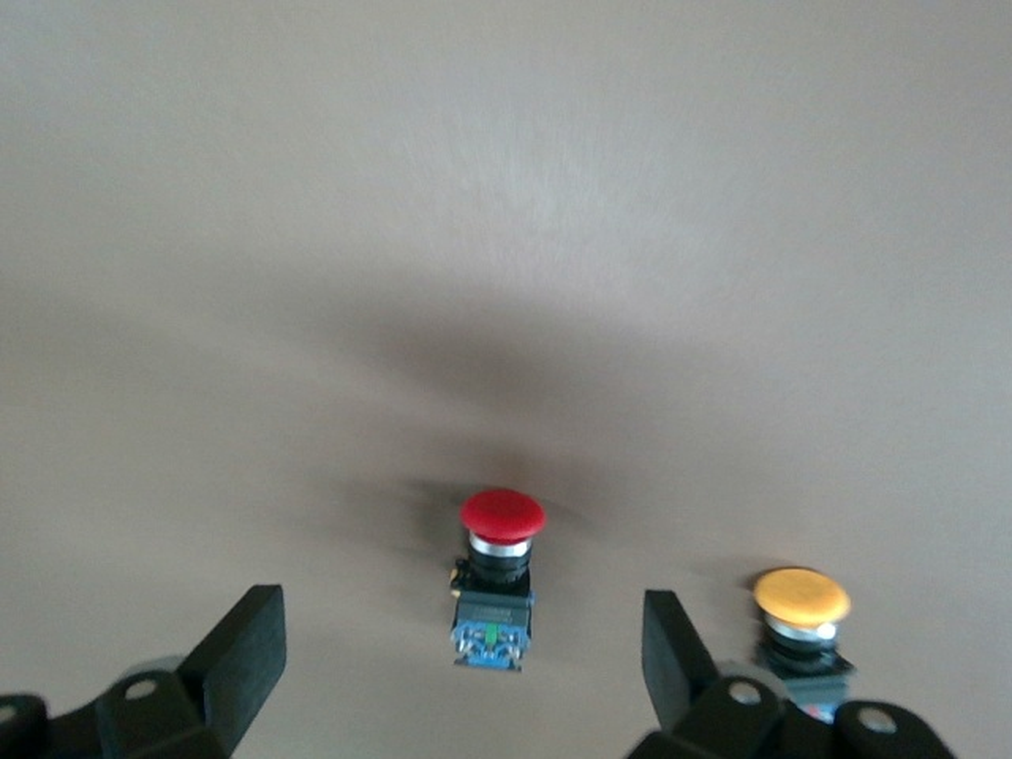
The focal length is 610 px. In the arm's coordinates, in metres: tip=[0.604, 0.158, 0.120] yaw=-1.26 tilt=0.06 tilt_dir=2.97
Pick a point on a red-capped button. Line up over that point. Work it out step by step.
Red-capped button: pixel (503, 517)
Where the gripper would land: (491, 462)
Offset right in the image ~ 0.006 m
Offset up in the image ~ -0.020 m
Image right, in the arm's axes = (cos(yaw), sin(yaw)) = (cos(-1.26), sin(-1.26)) = (0.306, -0.952)
Image up, in the arm's axes = (-sin(yaw), cos(yaw)) = (0.952, 0.306)
Move = offset right * image right + offset up * image up = 0.006 * (0.306, -0.952) + (-0.020) * (0.952, 0.306) = (-0.017, -0.012) m
Target = tip + move = (0.604, 0.158) + (-0.017, -0.012) = (0.587, 0.146) m
Length of the move = sqrt((-0.017)**2 + (-0.012)**2) = 0.021 m
Lined up before moving (within 0.02 m)? 0.021 >= 0.02, so no
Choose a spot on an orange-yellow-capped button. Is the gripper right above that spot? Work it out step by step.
Orange-yellow-capped button: pixel (807, 600)
Where the gripper would land: (491, 462)
Offset right in the image ~ 0.145 m
Offset up in the image ~ -0.060 m
Image right, in the arm's axes = (cos(yaw), sin(yaw)) = (cos(-1.26), sin(-1.26)) = (0.306, -0.952)
Image up, in the arm's axes = (-sin(yaw), cos(yaw)) = (0.952, 0.306)
Move = offset right * image right + offset up * image up = 0.145 * (0.306, -0.952) + (-0.060) * (0.952, 0.306) = (-0.013, -0.156) m
Target = tip + move = (0.604, 0.158) + (-0.013, -0.156) = (0.591, 0.002) m
Length of the move = sqrt((-0.013)**2 + (-0.156)**2) = 0.157 m
Lined up (within 0.02 m)? 0.157 >= 0.02, so no
